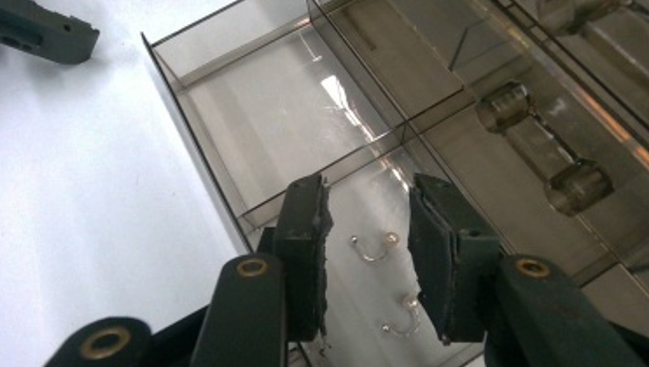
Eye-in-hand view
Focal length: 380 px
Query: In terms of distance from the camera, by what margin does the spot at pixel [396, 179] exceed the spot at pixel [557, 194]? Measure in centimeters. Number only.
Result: 6.0
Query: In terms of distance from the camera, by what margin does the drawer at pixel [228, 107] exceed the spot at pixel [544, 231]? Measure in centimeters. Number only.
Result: 2.9
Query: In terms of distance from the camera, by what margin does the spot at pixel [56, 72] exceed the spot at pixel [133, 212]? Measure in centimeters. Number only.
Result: 2.7
